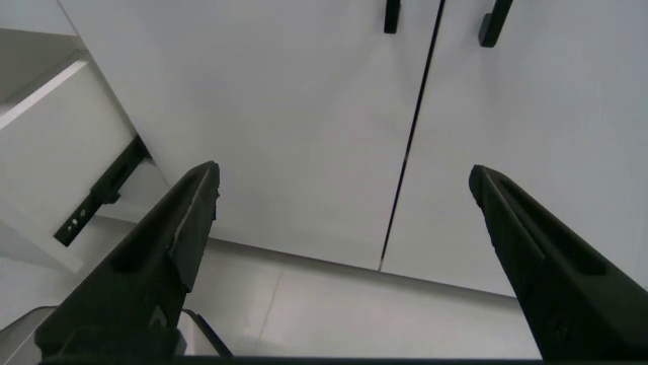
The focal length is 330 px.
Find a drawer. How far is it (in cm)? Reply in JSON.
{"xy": [68, 135], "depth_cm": 37.5}
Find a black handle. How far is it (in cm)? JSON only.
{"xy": [493, 20], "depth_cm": 23.6}
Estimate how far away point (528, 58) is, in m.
0.269
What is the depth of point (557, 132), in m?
0.312
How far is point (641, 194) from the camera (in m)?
0.342
